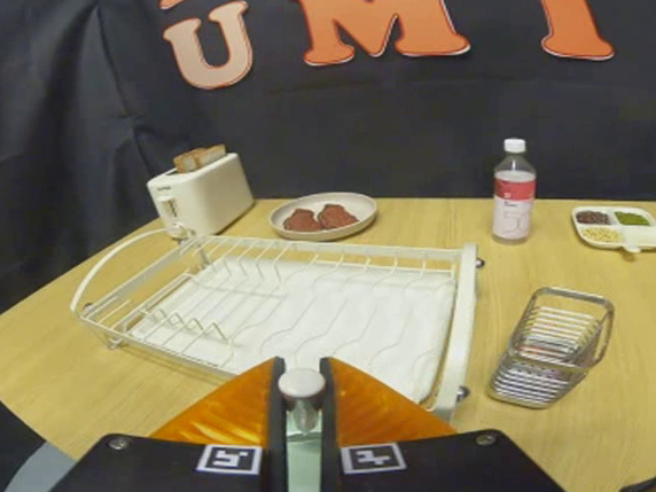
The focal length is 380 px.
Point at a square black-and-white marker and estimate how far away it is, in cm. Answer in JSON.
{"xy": [227, 458], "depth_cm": 7.2}
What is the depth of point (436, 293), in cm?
42.6
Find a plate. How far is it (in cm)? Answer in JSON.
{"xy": [359, 203], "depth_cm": 73.5}
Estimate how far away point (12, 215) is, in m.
0.911
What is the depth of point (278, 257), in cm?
55.9
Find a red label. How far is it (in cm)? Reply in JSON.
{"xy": [517, 192], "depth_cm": 44.1}
